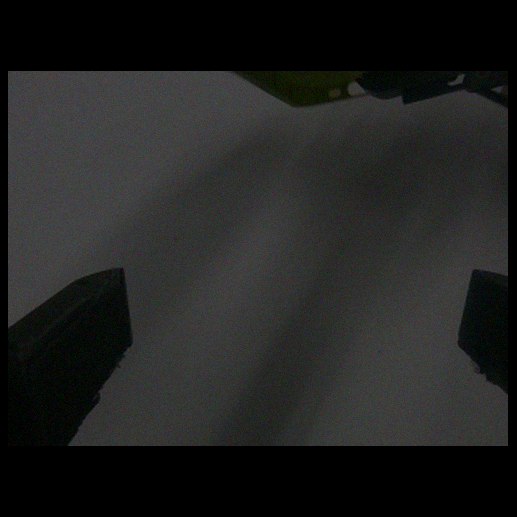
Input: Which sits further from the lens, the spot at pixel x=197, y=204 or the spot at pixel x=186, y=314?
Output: the spot at pixel x=197, y=204
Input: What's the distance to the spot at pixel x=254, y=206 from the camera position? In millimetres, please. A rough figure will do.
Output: roughly 207 mm
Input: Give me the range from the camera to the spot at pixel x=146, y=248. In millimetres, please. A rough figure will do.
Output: roughly 193 mm
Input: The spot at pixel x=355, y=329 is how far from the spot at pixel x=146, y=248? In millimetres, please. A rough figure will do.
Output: roughly 123 mm
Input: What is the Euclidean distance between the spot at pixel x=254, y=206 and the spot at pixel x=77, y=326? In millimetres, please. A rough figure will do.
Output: roughly 150 mm
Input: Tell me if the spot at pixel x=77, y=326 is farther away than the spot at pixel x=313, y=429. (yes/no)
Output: no
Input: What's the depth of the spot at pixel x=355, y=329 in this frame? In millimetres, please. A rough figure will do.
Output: roughly 176 mm
